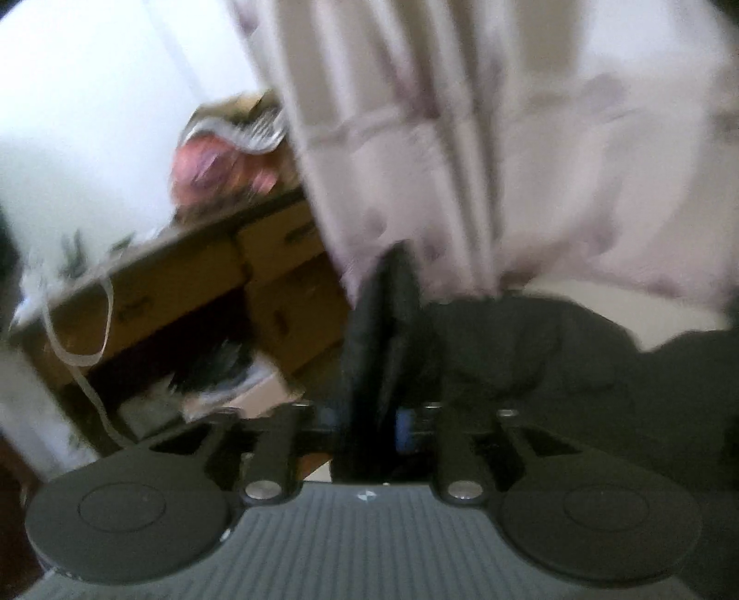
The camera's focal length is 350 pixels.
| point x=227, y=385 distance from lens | 96.6 centimetres |
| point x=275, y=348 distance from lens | 95.1 centimetres |
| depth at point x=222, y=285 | 80.6 centimetres |
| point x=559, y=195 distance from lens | 48.6 centimetres |
